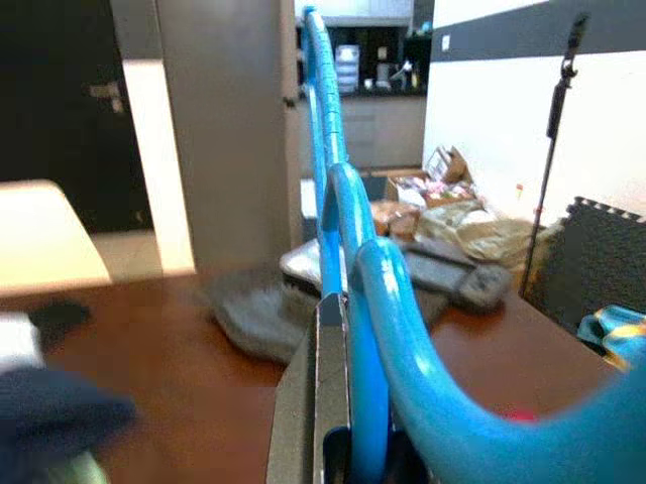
Prompt: How far from the camera would you say pixel (451, 320) is?
1: 12.0 inches
2: 20.3 inches
3: 4.2 inches
4: 7.1 inches
Response: 2

Prompt: How far from the camera would you say pixel (292, 392) is?
1: 8.4 inches
2: 3.0 inches
3: 5.0 inches
Response: 2

Prompt: Which one is less deep in the scene, pixel (497, 247) or pixel (383, 402)?
1: pixel (383, 402)
2: pixel (497, 247)
Response: 1

Prompt: how far away is pixel (526, 430) from the camera in this shot
1: 1.4 inches
2: 2.1 inches
Response: 2

